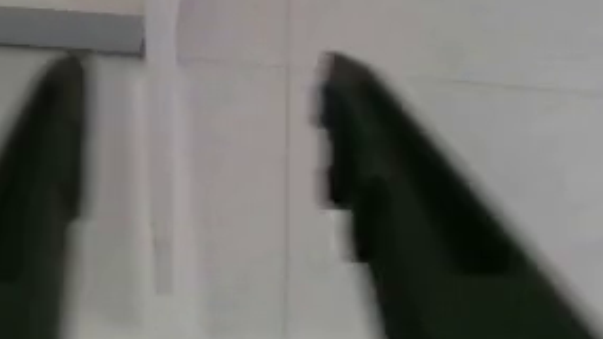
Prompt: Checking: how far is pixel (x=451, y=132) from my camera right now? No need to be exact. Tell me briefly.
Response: The depth is 862 millimeters.

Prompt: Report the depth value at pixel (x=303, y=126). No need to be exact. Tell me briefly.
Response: Around 833 millimeters.

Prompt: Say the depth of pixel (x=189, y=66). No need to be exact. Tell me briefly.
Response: About 862 millimeters from the camera.

